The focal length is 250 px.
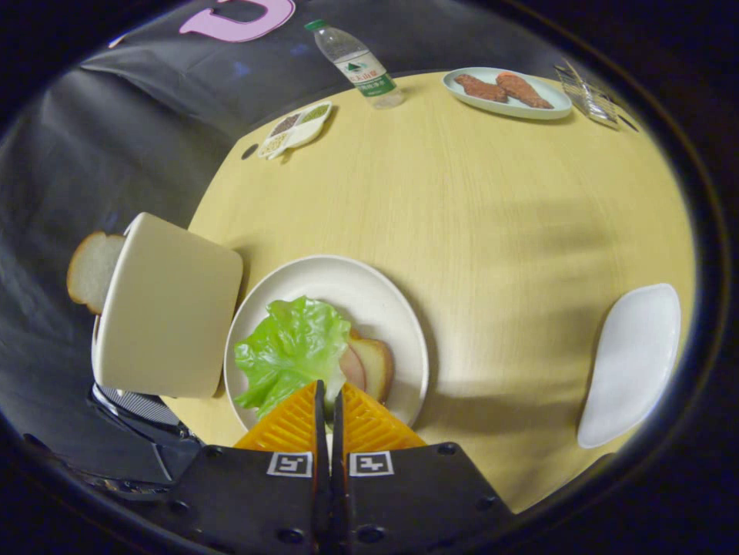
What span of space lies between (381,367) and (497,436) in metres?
0.115

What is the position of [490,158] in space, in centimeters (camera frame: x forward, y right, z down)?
(22.2, 13.6, -14.6)

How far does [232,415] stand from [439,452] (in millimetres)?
300

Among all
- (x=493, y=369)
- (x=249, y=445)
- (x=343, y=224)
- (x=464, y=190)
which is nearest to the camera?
(x=249, y=445)

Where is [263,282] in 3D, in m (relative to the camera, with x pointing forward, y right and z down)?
(0.246, -0.109, 0.005)

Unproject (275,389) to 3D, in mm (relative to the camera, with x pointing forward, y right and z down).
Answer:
(173, -73, 103)

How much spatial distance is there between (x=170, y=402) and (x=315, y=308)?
0.429 meters

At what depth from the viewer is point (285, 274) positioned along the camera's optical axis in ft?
0.804

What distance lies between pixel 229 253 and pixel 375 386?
10.14 inches

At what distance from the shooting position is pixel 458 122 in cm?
26.1

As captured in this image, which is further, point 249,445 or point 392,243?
point 392,243

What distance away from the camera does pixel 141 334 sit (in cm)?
16.7

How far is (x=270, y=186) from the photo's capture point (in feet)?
1.226

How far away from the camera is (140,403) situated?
385mm

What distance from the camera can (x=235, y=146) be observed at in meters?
0.588

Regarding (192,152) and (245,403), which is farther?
(192,152)

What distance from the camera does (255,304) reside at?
0.250 metres

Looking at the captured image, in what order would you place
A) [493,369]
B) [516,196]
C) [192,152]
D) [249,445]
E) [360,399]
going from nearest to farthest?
[249,445] < [360,399] < [493,369] < [516,196] < [192,152]

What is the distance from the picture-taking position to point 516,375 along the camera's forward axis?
14.9 cm

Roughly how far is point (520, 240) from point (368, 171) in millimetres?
198

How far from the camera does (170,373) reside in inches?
7.59

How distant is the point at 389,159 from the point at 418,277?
180mm

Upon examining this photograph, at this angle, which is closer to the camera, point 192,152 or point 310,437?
point 310,437
